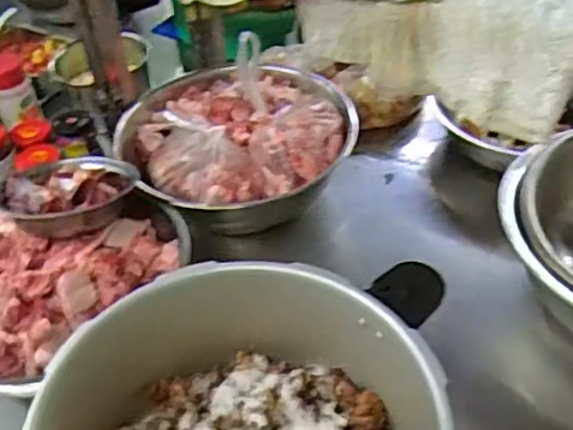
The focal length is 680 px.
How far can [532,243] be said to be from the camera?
2.544ft

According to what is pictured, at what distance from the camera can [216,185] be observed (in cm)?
94.7

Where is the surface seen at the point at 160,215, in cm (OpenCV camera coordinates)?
(-16.8, 0.1, 90.2)

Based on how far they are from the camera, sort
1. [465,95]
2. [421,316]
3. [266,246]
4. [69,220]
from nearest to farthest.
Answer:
[421,316], [465,95], [69,220], [266,246]

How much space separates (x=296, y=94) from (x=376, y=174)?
0.592ft

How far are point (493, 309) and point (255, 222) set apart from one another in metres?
0.356

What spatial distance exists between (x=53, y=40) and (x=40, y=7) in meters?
0.196

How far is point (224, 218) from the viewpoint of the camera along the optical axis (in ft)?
3.328

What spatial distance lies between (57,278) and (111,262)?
2.49 inches

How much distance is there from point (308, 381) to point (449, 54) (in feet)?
1.166

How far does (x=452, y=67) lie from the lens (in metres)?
0.687

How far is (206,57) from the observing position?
1.210m

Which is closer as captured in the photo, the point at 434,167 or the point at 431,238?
the point at 431,238

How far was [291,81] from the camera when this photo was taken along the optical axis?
109.4cm

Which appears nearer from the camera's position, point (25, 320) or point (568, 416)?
point (25, 320)

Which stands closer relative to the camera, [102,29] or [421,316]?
[421,316]

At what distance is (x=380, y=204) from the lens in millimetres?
1043

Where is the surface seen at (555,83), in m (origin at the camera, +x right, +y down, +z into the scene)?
(0.245, -0.120, 0.636)

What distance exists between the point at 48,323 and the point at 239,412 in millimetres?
240

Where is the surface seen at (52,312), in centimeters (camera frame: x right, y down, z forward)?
(-26.1, 10.9, 74.9)

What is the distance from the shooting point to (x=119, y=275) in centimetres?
78.5

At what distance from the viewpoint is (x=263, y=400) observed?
25.29 inches

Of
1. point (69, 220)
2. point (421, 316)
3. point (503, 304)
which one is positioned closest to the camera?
point (421, 316)
